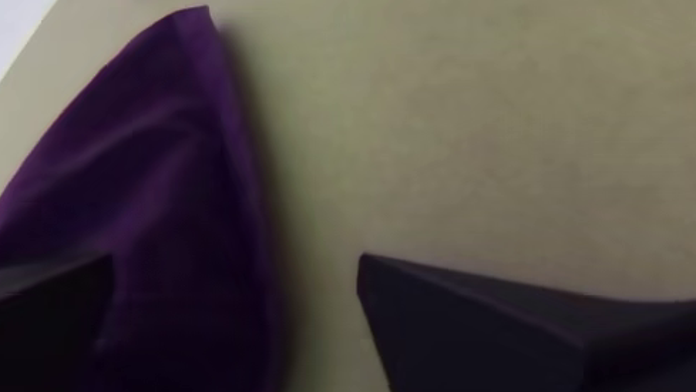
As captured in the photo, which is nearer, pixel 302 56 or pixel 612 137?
pixel 612 137

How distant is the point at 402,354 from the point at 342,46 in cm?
15.1

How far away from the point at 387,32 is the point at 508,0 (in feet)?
0.18

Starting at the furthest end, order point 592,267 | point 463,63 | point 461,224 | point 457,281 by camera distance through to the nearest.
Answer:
point 463,63 → point 461,224 → point 592,267 → point 457,281

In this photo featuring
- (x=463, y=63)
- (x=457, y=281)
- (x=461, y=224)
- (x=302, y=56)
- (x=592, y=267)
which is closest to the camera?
(x=457, y=281)

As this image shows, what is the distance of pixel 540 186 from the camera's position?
0.15 metres

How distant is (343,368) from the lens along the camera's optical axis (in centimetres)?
14.4

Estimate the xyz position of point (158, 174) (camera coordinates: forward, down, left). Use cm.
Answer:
(15.4, -0.7, 6.2)

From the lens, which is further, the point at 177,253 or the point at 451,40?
the point at 451,40

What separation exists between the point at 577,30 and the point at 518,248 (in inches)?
3.44

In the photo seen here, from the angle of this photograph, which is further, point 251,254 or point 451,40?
point 451,40

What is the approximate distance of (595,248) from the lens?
0.13m

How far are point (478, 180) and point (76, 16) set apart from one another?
1.271 ft

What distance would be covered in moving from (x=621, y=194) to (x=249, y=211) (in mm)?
123

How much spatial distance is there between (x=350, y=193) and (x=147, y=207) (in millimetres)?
70

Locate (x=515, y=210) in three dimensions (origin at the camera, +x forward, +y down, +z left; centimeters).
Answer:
(14.7, 0.5, -5.2)

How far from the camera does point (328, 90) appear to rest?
20.1 centimetres

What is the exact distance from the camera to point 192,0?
287mm

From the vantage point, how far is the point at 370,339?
0.14 metres

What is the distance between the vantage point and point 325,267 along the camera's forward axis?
0.16m

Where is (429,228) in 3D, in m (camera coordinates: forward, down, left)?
(0.155, 0.011, -0.026)

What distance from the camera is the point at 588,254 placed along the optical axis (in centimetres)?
13.1

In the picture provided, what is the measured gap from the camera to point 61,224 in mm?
137
